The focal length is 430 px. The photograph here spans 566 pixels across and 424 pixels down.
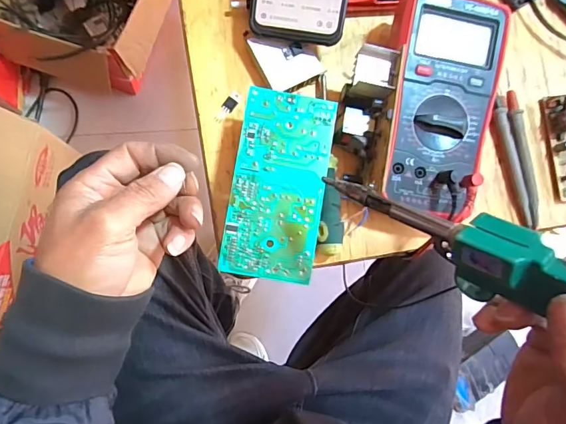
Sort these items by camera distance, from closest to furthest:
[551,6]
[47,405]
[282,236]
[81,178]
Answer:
[47,405], [81,178], [282,236], [551,6]

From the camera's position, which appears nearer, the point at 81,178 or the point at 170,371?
the point at 81,178

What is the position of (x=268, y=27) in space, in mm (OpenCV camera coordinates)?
(-13, -153, 367)

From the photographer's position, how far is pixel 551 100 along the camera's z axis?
1.357 feet

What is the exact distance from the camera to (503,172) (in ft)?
1.341

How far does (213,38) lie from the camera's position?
0.387m

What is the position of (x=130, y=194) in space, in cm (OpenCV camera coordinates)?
(-9.3, -1.0, 25.8)

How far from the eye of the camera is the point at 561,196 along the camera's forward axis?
411 mm

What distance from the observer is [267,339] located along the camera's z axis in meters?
0.888

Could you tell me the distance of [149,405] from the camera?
0.411 metres

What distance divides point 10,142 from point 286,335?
596mm

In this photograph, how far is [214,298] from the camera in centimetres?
69.8

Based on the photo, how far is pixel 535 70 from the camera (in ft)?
1.388

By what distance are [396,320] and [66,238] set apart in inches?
18.66

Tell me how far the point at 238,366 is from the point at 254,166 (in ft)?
0.788

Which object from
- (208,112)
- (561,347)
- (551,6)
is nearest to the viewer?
(561,347)

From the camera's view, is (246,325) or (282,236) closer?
(282,236)

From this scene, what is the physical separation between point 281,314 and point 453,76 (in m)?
0.634

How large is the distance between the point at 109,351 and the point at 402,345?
16.27 inches

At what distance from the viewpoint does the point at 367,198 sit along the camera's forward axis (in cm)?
26.5

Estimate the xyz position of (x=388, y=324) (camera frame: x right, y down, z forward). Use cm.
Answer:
(14.5, 15.6, 59.3)

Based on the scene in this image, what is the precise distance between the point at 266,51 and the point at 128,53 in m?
0.480

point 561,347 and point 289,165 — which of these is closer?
point 561,347
